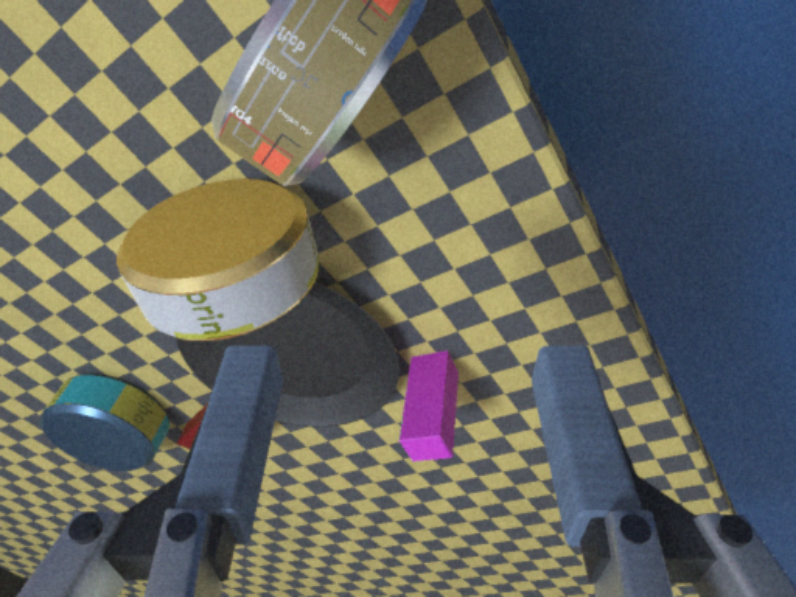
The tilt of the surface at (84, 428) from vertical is 90°.
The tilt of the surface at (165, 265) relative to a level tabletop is 90°.
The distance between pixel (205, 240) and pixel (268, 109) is 0.093m.
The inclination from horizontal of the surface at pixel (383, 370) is 26°.
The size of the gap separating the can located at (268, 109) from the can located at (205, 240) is 0.027m.
